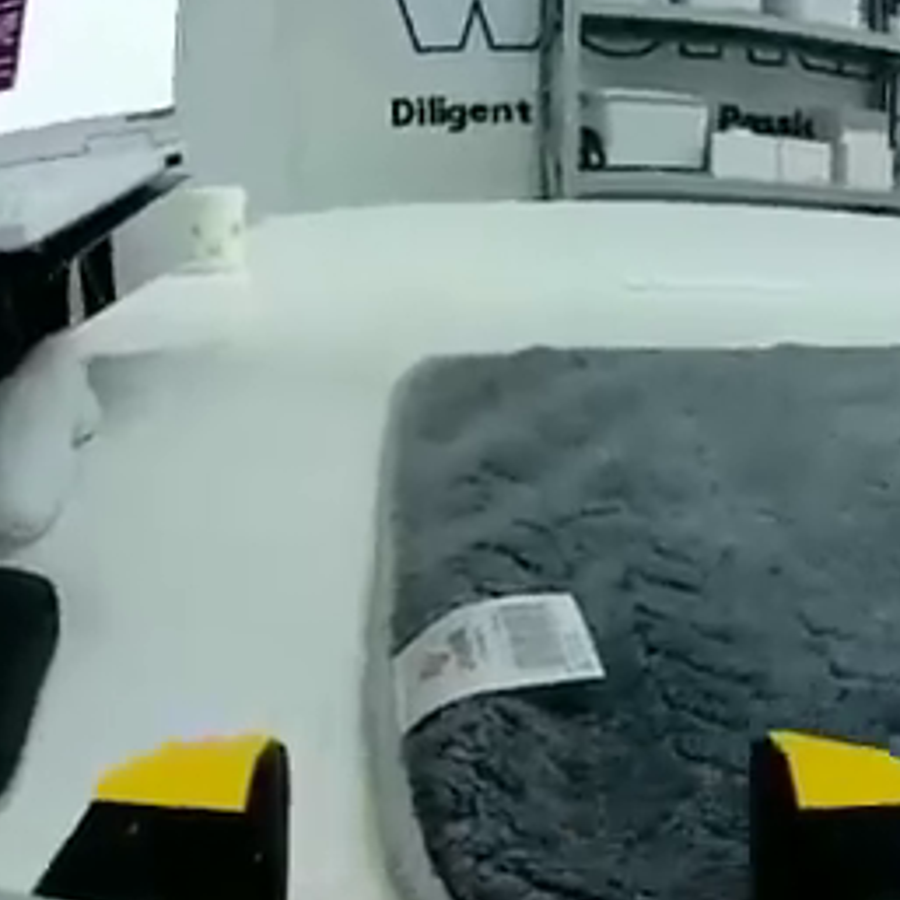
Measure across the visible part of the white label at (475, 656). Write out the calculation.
True span: about 5.1 cm
Opposite edges: (395, 679), (587, 626)
Span in the image = sqrt((587 - 395)^2 + (679 - 626)^2) = 199 px
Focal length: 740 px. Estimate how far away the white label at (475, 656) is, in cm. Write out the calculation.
Depth = focal length * true span / span in the image = 740 * 5.1 / 199 = 19.0 cm
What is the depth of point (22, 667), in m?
0.156
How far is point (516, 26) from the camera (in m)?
2.568
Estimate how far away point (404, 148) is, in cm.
270.7
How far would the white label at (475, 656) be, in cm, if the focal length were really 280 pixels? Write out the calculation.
Depth = focal length * true span / span in the image = 280 * 5.1 / 199 = 7.2 cm
